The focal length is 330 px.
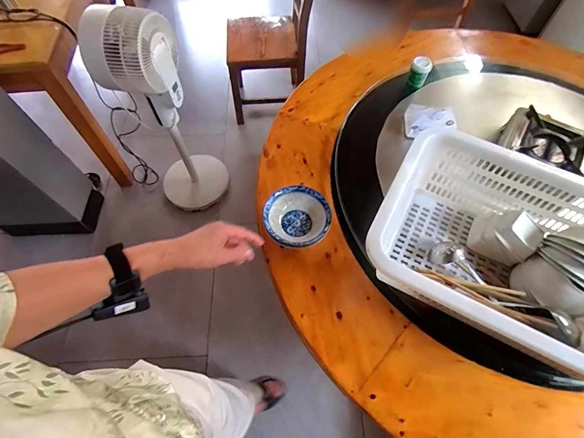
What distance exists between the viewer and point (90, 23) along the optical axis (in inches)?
41.55

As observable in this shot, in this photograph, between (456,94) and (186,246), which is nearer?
(186,246)

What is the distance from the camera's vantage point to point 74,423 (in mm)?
228

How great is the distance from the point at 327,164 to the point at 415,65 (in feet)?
1.317

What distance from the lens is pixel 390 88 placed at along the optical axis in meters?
1.025

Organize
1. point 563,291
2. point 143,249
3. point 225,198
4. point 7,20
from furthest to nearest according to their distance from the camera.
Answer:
point 225,198 → point 7,20 → point 563,291 → point 143,249

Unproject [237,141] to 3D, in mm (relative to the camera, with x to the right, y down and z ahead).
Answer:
(-322, -459, 1950)

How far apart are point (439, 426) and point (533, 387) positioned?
0.219 meters

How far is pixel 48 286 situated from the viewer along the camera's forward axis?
37.4 cm

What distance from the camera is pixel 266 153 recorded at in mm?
937

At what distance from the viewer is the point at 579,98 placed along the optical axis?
3.480 feet

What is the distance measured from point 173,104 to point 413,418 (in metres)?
1.226

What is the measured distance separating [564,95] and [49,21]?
1813 mm

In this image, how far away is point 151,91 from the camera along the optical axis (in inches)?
45.32

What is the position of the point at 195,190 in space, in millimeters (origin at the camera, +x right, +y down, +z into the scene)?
(-500, -147, 1709)

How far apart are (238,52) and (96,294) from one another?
1.591 metres

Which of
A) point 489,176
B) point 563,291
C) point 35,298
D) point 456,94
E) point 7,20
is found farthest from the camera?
point 7,20

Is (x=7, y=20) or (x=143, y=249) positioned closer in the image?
(x=143, y=249)

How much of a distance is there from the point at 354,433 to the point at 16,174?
5.356ft

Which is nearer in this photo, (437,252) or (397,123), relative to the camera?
(437,252)

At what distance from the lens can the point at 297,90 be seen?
1.059 metres

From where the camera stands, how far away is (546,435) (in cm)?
61.4

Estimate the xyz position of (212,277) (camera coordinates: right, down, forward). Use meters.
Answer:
(-0.388, 0.289, 1.620)
